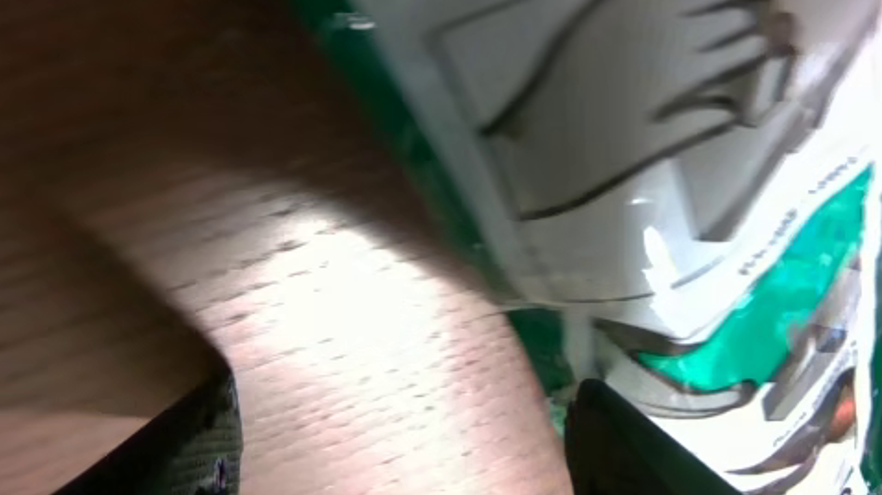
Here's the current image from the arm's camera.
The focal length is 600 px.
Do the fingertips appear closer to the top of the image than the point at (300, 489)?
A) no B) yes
B)
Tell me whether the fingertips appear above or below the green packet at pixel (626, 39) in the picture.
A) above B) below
B)
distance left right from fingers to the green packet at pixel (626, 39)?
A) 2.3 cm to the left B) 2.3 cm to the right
B)
